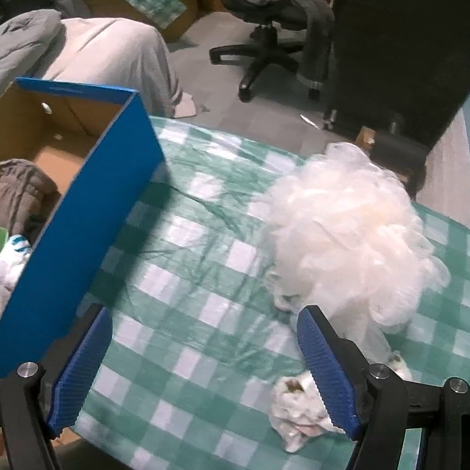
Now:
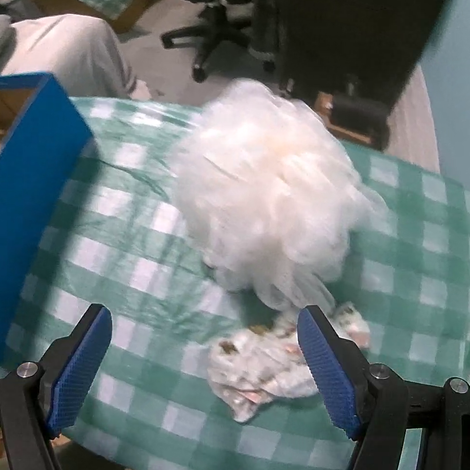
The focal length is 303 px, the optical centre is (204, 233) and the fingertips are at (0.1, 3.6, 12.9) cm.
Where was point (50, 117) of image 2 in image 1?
[129, 137]
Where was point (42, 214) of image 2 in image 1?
[108, 235]
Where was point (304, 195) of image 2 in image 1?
[391, 265]
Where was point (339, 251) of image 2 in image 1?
[409, 314]
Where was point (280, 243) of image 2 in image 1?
[367, 306]
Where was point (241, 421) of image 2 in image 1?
[291, 451]
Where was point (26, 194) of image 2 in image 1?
[97, 214]
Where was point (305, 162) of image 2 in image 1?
[393, 233]
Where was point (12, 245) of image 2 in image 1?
[77, 264]
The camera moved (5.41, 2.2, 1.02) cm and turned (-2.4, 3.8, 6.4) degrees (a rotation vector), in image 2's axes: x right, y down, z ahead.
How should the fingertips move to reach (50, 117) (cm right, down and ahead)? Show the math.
Match in image 1: (129, 137)
Lens distortion: too large to triangulate
Depth ≈ 25.9 cm
Right of the camera ≈ -15.5 cm
Down from the camera ≈ -11.6 cm
Offset = (right, down, depth) - fingertips = (-15.5, -11.6, 25.9) - (0.1, 3.6, 12.9) = (-15.6, -15.2, 13.0) cm
Is that point where the fingertips would close? no
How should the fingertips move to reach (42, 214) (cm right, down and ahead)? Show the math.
Match in image 1: (108, 235)
Lens distortion: too large to triangulate
Depth ≈ 29.5 cm
Right of the camera ≈ -17.6 cm
Down from the camera ≈ -2.0 cm
Offset = (right, down, depth) - fingertips = (-17.6, -2.0, 29.5) - (0.1, 3.6, 12.9) = (-17.7, -5.6, 16.6) cm
Is that point where the fingertips would close? no
